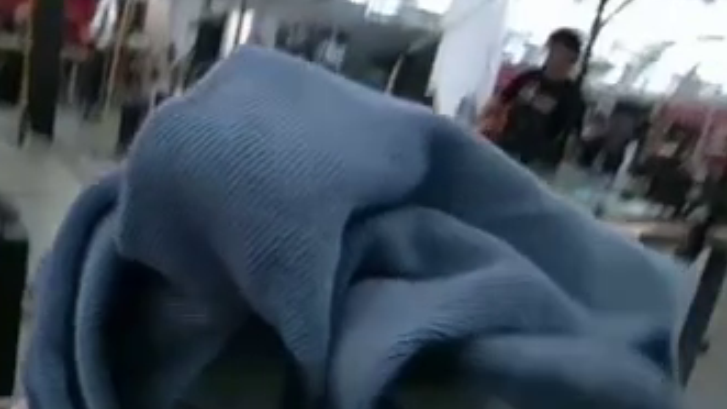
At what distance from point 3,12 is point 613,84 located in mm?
3430

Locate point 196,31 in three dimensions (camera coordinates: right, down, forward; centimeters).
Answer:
(-109.6, -112.5, 454.4)

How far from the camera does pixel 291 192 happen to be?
0.090 meters

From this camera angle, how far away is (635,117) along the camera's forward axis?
3.735m

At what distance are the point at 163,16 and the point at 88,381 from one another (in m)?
4.708

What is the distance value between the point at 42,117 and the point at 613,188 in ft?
10.557

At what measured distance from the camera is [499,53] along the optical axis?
4.133 metres

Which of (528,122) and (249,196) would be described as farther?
(528,122)

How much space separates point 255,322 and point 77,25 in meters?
4.690

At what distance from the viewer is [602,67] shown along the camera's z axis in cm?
380.9

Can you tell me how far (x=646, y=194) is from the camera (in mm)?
3377

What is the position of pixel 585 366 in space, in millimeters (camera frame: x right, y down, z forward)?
(28, 21, 98)

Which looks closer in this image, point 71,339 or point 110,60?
point 71,339

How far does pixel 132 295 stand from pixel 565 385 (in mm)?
61

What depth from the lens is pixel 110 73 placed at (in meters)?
4.396

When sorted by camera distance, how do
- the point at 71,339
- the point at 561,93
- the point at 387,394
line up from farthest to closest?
the point at 561,93 → the point at 71,339 → the point at 387,394

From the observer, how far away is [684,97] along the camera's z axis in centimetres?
371.4

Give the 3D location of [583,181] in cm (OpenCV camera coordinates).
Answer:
(96.5, -10.0, 341.8)

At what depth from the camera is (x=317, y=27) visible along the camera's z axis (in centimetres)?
461.3

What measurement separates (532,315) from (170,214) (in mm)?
50

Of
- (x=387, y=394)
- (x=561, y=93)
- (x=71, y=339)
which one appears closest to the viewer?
(x=387, y=394)

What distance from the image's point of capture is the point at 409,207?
103mm
